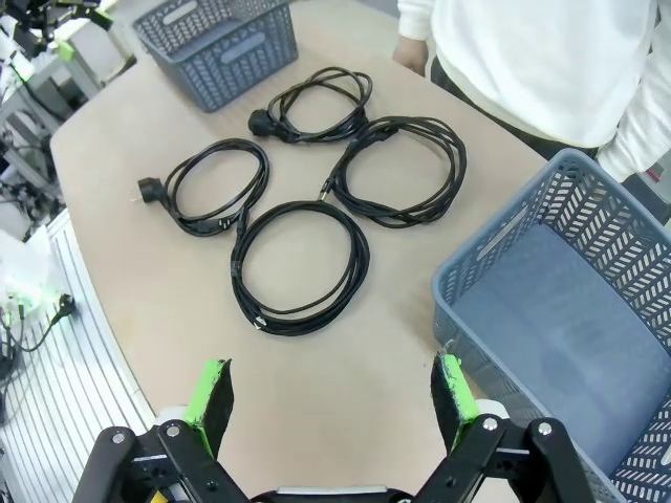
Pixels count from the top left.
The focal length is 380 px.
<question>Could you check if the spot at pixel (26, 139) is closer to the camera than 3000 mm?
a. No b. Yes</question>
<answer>b</answer>
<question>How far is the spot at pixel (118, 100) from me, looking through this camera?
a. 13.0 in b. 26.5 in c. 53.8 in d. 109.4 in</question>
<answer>b</answer>
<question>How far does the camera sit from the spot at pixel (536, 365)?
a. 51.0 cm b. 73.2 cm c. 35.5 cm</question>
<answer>c</answer>
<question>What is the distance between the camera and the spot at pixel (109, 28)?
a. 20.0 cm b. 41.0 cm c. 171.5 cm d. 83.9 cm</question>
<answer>b</answer>
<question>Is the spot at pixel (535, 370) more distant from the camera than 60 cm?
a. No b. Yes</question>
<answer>a</answer>
